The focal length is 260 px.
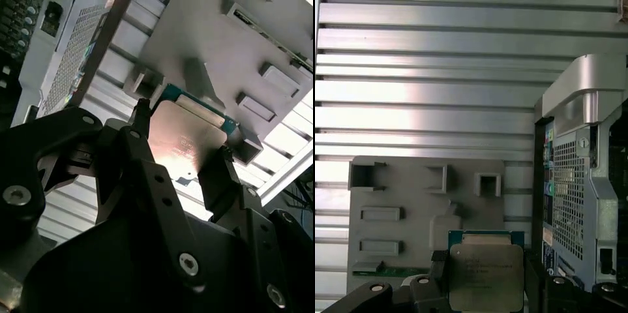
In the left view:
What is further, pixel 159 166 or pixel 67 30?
pixel 67 30

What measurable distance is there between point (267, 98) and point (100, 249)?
34.8cm

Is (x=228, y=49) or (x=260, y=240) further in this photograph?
(x=228, y=49)

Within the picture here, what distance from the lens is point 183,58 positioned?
1.082 ft

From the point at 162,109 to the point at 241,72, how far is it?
0.24 metres

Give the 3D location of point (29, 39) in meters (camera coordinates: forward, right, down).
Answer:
(0.310, -0.153, -0.141)

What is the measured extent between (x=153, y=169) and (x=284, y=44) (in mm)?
310

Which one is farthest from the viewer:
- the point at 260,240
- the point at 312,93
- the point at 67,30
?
the point at 312,93

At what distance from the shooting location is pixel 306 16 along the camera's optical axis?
29.5cm

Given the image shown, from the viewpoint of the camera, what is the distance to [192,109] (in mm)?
136

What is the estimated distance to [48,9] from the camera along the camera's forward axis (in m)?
0.16

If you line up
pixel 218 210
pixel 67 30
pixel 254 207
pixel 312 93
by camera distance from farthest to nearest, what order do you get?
pixel 312 93 > pixel 67 30 > pixel 218 210 > pixel 254 207

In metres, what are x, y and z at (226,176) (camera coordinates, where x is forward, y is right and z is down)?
(0.132, 0.036, 0.011)

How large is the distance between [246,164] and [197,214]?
0.17 metres

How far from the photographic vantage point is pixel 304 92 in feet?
1.13

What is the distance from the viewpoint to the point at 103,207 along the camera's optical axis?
0.10 m

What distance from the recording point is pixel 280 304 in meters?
0.06

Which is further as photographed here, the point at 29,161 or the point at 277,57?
the point at 277,57

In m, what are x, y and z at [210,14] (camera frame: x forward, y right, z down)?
(0.300, 0.063, -0.167)

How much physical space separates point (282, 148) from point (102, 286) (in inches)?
16.11

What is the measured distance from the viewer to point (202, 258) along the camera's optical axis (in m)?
0.07

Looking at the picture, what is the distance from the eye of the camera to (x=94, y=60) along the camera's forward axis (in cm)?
32.4

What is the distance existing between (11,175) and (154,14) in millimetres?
301
